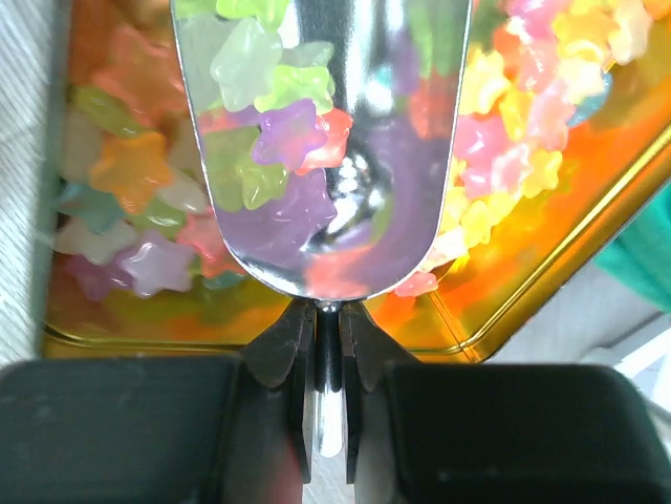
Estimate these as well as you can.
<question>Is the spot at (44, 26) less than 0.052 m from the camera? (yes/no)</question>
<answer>no</answer>
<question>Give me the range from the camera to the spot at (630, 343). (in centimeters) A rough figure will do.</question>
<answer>41 cm</answer>
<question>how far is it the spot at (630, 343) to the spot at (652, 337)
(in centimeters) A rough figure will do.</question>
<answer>3 cm</answer>
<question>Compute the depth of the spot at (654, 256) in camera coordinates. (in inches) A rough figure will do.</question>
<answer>8 in</answer>
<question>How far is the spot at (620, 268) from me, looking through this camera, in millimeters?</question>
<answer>218 mm</answer>
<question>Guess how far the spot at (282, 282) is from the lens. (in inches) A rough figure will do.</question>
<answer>4 in</answer>
